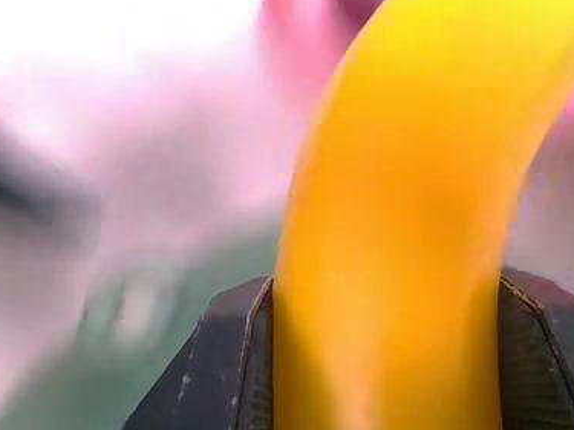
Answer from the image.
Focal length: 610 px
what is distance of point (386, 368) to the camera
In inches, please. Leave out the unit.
2.9
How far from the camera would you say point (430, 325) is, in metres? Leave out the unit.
0.076
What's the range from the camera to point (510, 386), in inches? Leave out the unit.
3.0
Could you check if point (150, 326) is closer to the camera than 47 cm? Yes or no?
Yes
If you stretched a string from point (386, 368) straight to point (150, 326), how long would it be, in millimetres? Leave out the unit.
142
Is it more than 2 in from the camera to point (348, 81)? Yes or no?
Yes
